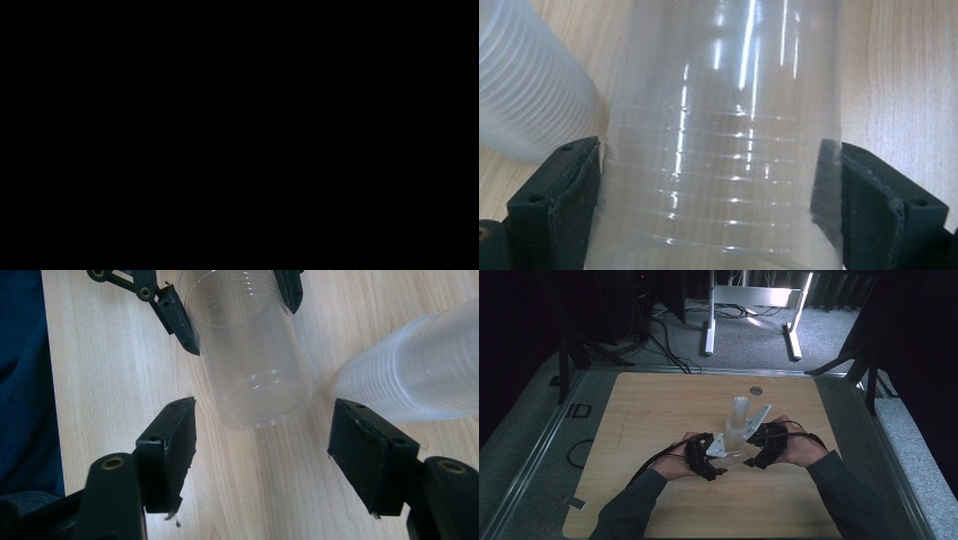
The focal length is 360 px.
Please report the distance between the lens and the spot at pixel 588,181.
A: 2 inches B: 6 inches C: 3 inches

C: 3 inches

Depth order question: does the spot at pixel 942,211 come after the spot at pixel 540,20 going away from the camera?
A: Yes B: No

B: No

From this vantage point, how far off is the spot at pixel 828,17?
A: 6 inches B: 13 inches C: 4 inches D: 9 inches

D: 9 inches

